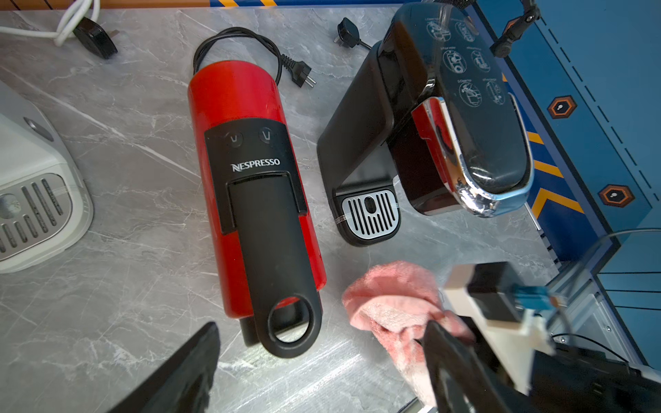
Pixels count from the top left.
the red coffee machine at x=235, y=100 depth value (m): 0.174
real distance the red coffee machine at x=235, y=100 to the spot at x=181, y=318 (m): 0.263
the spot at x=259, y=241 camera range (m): 0.149
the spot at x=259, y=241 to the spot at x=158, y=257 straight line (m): 0.233
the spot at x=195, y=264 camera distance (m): 0.310
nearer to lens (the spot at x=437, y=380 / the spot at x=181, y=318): spot at x=437, y=380
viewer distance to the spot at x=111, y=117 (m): 0.329
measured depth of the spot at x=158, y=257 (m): 0.299
